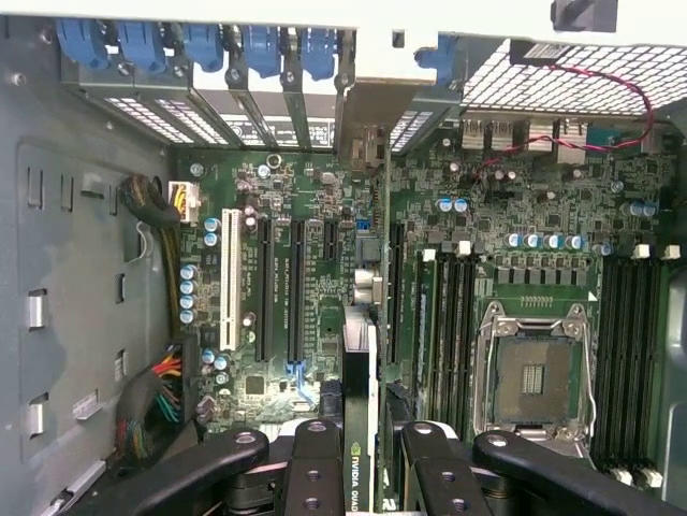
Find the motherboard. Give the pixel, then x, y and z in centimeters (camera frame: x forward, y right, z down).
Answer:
(537, 215), at (27.3, 12.6, -3.1)

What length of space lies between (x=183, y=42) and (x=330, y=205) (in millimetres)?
133

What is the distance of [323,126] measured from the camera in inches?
8.34

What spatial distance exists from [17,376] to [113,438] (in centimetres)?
7.8

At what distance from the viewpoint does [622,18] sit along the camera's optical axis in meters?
0.119

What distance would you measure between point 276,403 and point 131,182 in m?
0.159

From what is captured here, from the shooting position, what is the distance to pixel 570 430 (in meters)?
0.278

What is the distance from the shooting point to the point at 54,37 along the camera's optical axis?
150 mm

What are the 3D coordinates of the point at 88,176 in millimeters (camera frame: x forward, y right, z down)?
(177, -107, -36)

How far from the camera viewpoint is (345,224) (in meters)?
0.269

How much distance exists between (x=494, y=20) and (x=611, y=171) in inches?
8.11

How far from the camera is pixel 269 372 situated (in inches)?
10.69

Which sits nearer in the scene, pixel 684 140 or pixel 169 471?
pixel 169 471

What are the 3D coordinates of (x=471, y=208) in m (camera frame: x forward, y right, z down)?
(0.271, 0.083, -0.035)

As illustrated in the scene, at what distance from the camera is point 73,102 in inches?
6.46

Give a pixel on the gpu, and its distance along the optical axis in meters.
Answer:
(361, 407), 0.129 meters

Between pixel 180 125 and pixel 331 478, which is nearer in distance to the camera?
pixel 331 478

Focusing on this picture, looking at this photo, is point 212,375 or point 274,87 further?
point 212,375

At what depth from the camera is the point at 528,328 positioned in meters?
0.275
